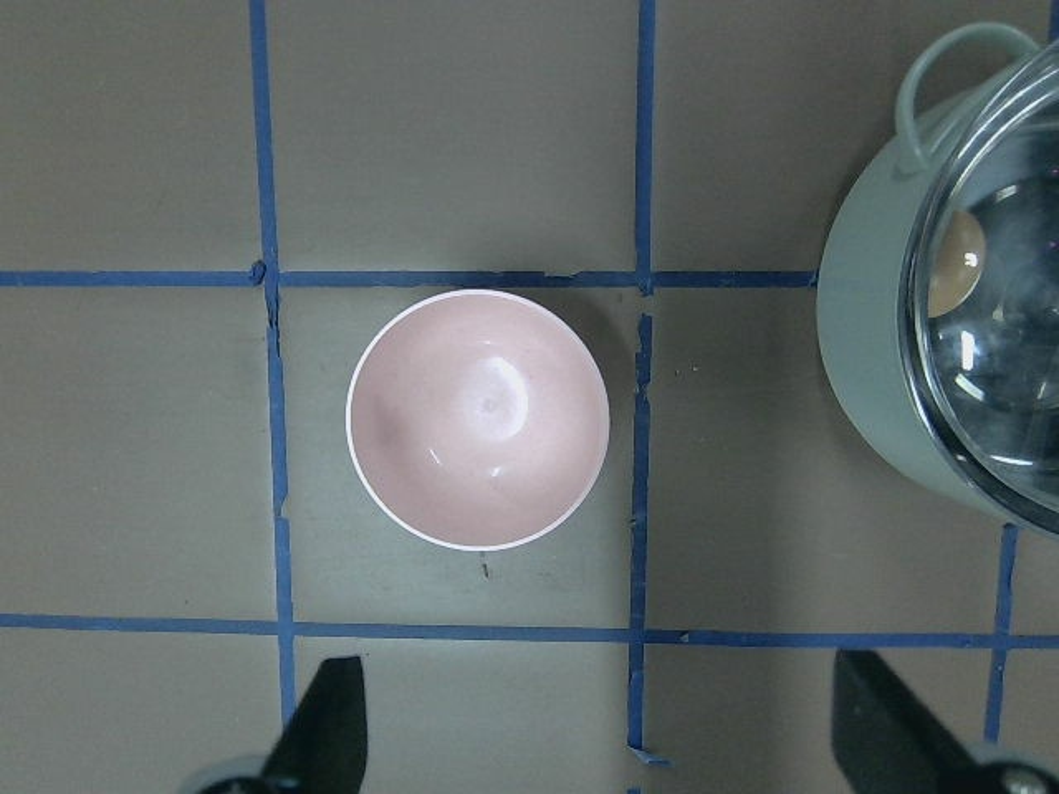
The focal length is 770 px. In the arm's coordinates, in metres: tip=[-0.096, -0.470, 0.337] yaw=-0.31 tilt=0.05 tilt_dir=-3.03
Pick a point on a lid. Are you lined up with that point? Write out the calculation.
Lid: pixel (980, 334)
Spot straight below the gripper: (579, 433)
Error right in the image ≈ 0.233 m
Error up in the image ≈ 0.057 m
Image right, in the arm's axes = (cos(yaw), sin(yaw)) = (cos(-0.31), sin(-0.31)) = (0.952, -0.305)
Image up, in the arm's axes = (-sin(yaw), cos(yaw)) = (0.305, 0.952)
Move = error right · image right + error up · image up = 0.233 · (0.952, -0.305) + 0.057 · (0.305, 0.952) = (0.239, -0.017) m
Target = tip + move = (-0.096, -0.470) + (0.239, -0.017) = (0.143, -0.487) m
Distance to move = √(0.239² + (-0.017)²) = 0.240 m
Lined up (within 0.02 m)? 0.240 ≥ 0.02, so no
